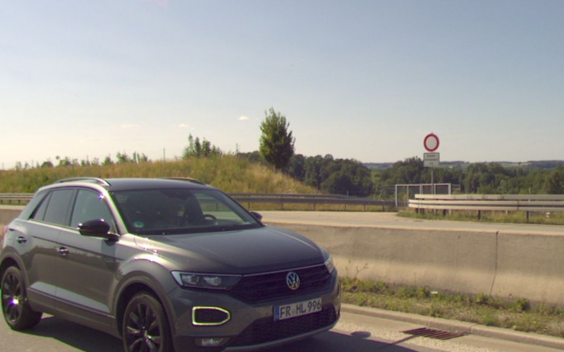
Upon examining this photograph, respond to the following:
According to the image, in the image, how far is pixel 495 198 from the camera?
20.0m

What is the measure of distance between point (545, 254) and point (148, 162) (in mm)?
58235

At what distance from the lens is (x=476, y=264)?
23.5ft

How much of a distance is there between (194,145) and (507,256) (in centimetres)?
4895

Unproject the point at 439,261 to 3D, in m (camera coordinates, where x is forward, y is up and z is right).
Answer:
(7.50, -1.05, 1.99)

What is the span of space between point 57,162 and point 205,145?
29901mm

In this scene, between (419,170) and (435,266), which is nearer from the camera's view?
(435,266)

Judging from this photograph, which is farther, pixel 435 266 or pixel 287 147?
pixel 287 147

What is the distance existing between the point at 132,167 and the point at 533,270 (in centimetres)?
5050

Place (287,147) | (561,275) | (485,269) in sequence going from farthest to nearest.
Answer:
(287,147)
(485,269)
(561,275)

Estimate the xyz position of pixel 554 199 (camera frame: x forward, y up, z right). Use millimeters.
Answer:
(18471, -735, 8611)

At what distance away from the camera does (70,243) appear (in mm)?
7512

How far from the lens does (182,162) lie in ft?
179

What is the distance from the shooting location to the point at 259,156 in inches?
1815

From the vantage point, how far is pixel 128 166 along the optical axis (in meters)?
65.0

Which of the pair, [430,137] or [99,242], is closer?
[99,242]

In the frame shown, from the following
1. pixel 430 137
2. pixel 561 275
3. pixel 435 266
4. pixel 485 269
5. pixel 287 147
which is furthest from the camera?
pixel 287 147

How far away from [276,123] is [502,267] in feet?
129

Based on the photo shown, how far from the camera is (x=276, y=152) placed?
148ft

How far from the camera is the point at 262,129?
46.6m

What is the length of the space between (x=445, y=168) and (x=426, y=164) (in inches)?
30.8

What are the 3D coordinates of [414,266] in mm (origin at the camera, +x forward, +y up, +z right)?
(7818, -1144, 1729)

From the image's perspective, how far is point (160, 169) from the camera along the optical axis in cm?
4975
